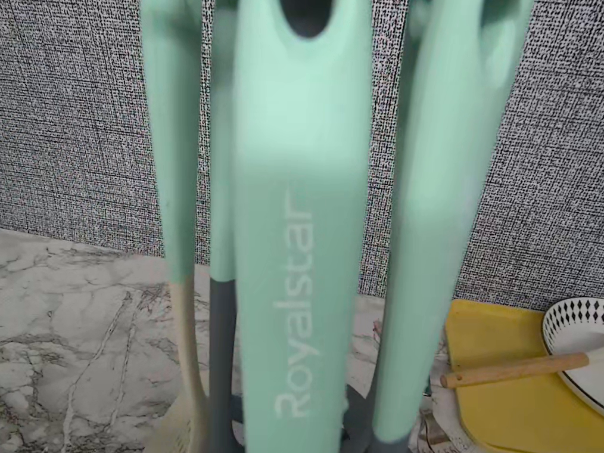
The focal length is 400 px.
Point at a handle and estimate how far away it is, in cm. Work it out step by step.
Position in the image: (554, 363)
Edge pixels: (441, 381), (588, 358)
Span in pixels = √((588 - 441)² + (381 - 358)²) = 149 px
True span ≈ 17.1 cm
Distance = focal length · true span / span in pixels = 400 · 17.1 / 149 = 45.9 cm
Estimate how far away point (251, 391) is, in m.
0.071
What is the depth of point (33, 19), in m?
0.534
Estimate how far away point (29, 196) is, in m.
0.696
